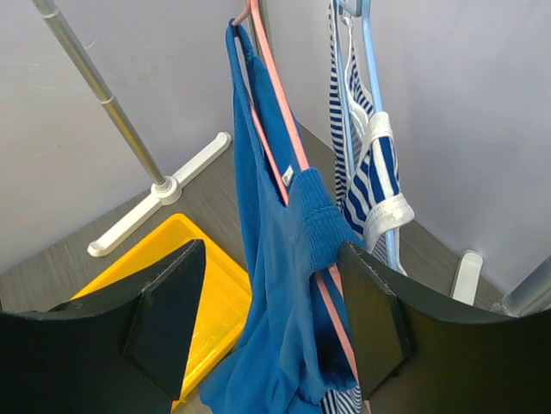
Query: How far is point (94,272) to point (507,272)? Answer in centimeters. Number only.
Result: 71.2
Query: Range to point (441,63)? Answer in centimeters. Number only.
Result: 40.7
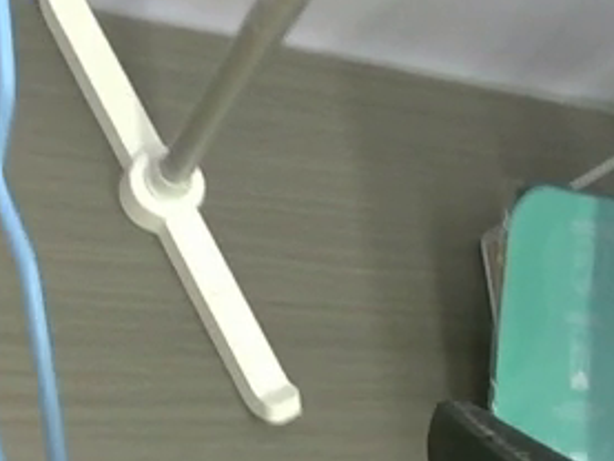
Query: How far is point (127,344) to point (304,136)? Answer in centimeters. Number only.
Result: 24.9
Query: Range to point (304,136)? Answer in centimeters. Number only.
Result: 73.8
